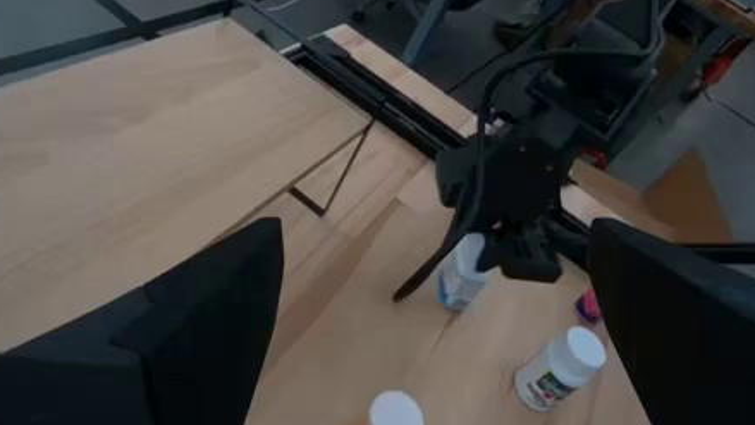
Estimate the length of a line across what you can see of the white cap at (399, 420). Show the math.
Physical size ≈ 4.4 cm
Edge pixels: (368, 420), (422, 420)
Size in pixels = 422 - 368 = 54 px
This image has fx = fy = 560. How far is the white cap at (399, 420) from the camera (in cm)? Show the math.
Distance = focal length * physical size / size in pixels = 560 * 4.4 / 54 = 45.6 cm
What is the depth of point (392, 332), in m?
0.57
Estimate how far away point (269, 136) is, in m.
0.49
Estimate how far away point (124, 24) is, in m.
2.22
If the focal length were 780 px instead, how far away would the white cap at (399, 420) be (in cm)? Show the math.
Distance = focal length * physical size / size in pixels = 780 * 4.4 / 54 = 63.6 cm
